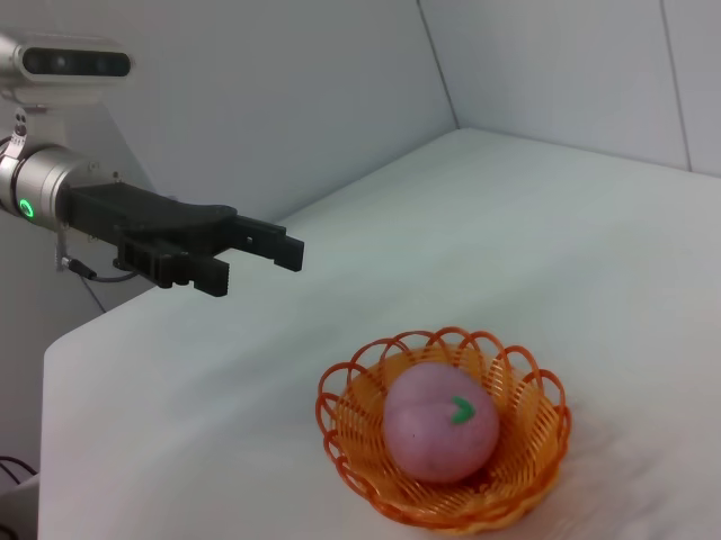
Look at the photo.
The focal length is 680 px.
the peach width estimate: 6.6 cm
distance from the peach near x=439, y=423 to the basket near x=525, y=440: 5.2 cm
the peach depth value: 37.4 cm
